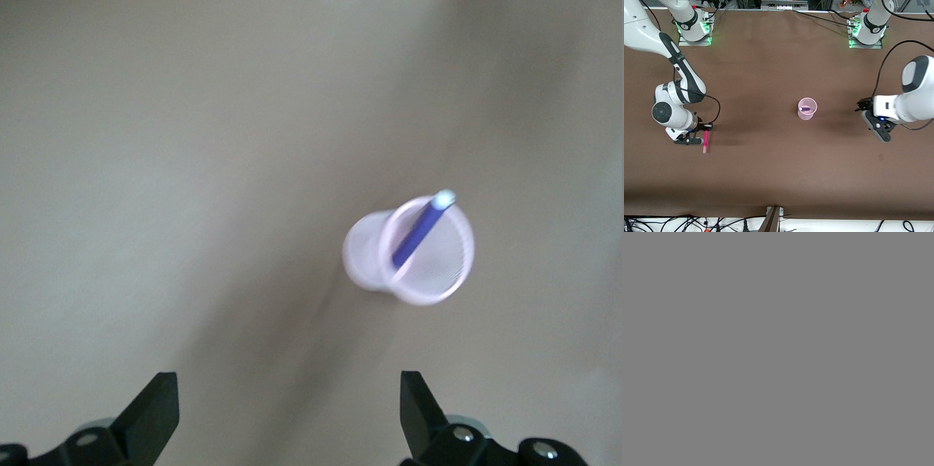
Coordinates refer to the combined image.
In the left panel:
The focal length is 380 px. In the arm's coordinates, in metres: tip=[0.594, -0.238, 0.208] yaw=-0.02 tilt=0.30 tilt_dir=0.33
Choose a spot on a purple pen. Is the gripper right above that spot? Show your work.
Purple pen: at (418, 236)
Where the gripper would land: (243, 303)
Offset right in the image ≈ 0.149 m
Offset up in the image ≈ 0.063 m
Image right, in the arm's axes = (cos(yaw), sin(yaw)) = (cos(-0.02), sin(-0.02)) = (1.000, -0.020)
Image up, in the arm's axes = (-sin(yaw), cos(yaw)) = (0.020, 1.000)
Move = offset right · image right + offset up · image up = 0.149 · (1.000, -0.020) + 0.063 · (0.020, 1.000) = (0.150, 0.060) m
Target = tip + move = (0.594, -0.238) + (0.150, 0.060) = (0.744, -0.178) m
Distance to move = √(0.150² + 0.060²) = 0.162 m
Lined up (within 0.02 m)? 0.162 ≥ 0.02, so no
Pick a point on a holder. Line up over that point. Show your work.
Holder: at (409, 253)
Where the gripper would land: (243, 303)
Offset right in the image ≈ 0.148 m
Offset up in the image ≈ 0.047 m
Image right, in the arm's axes = (cos(yaw), sin(yaw)) = (cos(-0.02), sin(-0.02)) = (1.000, -0.020)
Image up, in the arm's axes = (-sin(yaw), cos(yaw)) = (0.020, 1.000)
Move = offset right · image right + offset up · image up = 0.148 · (1.000, -0.020) + 0.047 · (0.020, 1.000) = (0.149, 0.044) m
Target = tip + move = (0.594, -0.238) + (0.149, 0.044) = (0.743, -0.194) m
Distance to move = √(0.149² + 0.044²) = 0.155 m
Lined up already (within 0.02 m)? 0.155 ≥ 0.02, so no
